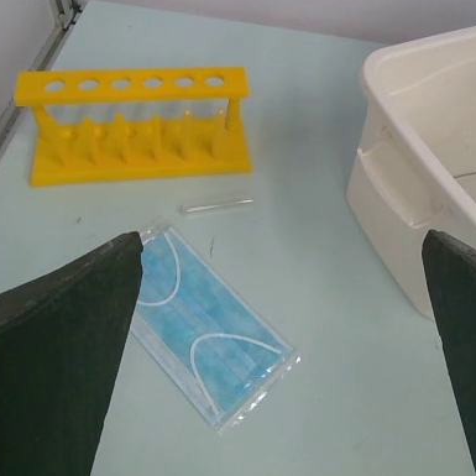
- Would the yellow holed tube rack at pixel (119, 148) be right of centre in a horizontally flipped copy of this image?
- Yes
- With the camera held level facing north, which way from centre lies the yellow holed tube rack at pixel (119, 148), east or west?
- West
